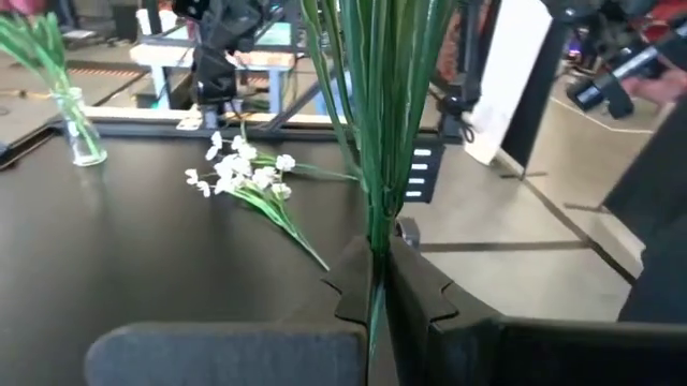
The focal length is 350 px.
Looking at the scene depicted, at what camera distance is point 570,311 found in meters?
1.54

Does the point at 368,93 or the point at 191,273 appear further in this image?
the point at 191,273

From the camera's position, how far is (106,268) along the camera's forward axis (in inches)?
18.25

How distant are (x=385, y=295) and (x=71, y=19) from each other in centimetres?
660.0

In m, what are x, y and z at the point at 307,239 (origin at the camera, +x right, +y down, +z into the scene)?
(-0.060, 0.069, 0.552)

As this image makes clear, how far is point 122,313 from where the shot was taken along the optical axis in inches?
16.02

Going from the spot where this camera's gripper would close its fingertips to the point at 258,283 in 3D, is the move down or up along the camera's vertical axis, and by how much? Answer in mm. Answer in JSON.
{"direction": "down", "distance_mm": 98}

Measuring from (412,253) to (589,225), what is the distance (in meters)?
2.52

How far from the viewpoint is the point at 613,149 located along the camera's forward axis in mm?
3135

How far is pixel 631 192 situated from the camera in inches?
77.37

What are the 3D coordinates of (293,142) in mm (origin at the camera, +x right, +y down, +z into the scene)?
(-129, -133, 860)

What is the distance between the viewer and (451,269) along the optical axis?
1.71 metres

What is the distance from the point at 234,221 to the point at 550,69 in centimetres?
243.3

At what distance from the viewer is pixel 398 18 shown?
3.39 inches

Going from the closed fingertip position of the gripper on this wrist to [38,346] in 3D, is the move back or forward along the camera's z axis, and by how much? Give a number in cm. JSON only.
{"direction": "forward", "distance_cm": 25.5}

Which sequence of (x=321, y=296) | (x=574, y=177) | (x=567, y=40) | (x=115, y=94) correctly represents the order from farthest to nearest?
(x=115, y=94)
(x=574, y=177)
(x=567, y=40)
(x=321, y=296)

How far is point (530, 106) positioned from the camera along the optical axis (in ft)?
8.09

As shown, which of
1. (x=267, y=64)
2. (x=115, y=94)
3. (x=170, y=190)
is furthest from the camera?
(x=115, y=94)

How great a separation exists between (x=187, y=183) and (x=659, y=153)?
2.27 metres

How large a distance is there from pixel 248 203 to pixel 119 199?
218 millimetres

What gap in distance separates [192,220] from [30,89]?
4143 mm

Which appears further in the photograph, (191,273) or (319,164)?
(319,164)

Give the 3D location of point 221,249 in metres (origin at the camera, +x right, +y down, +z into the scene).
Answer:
(-0.184, 0.079, 0.515)

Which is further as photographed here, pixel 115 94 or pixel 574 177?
pixel 115 94

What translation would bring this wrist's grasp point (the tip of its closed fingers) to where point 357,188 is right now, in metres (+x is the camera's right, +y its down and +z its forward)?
(0.014, -0.035, 0.589)

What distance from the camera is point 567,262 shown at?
1830mm

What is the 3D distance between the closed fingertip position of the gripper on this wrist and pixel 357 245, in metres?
0.01
